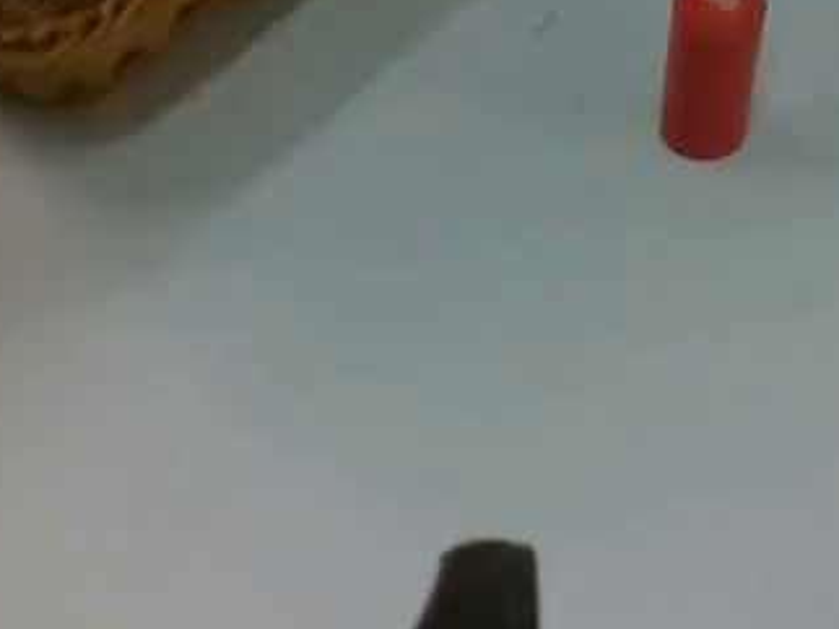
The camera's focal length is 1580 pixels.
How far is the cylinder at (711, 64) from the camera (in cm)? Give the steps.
Real size ≈ 2.6 cm
Endpoints: (669, 60), (754, 69)
Apparent size = √((754 − 669)² + (69 − 60)²) = 85 px
Distance from the camera = focal length × real size ÷ apparent size = 1580 × 2.6 ÷ 85 = 48.3 cm
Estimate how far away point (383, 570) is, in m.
0.424
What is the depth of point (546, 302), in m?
0.482
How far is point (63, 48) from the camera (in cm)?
47.5
